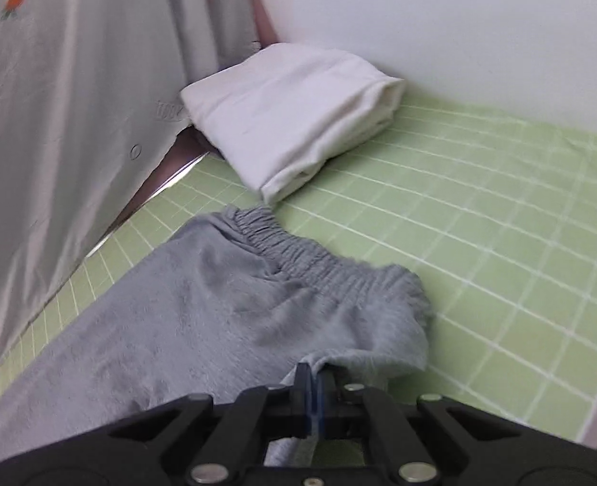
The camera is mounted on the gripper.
How far away from the viewer does the green checked mat seen at (524, 248) sit?
A) 110.2 centimeters
B) 25.2 centimeters
C) 230.3 centimeters
D) 52.7 centimeters
B)
What's the 3D distance the folded white sheet seen at (295, 109) to the green checked mat seen at (524, 248)?
A) 16.6 centimeters
B) 30.6 centimeters
B)
How far do you reckon point (468, 145) is from point (528, 380)?
A) 7.4 centimeters
B) 11.7 centimeters
C) 18.4 centimeters
D) 29.0 centimeters
D)
Okay, point (195, 27) versus the folded white sheet seen at (295, 109): which one's closer to the camera?
A) point (195, 27)
B) the folded white sheet seen at (295, 109)
B)
distance from camera to point (460, 206)?
A) 22.0 centimeters
B) 44.4 centimeters
C) 31.3 centimeters
D) 15.5 centimeters
C)
Am I right that point (591, 142) is closer to the camera than point (149, 90), or not?
A) Yes
B) No
A)
Estimate depth: point (468, 145).
A) 13.5 centimeters
B) 63.1 centimeters
C) 22.6 centimeters
D) 37.8 centimeters
D)
How far is point (528, 380) from me, looking through this camera?
A) 38.1 centimeters
B) 18.1 centimeters
B)
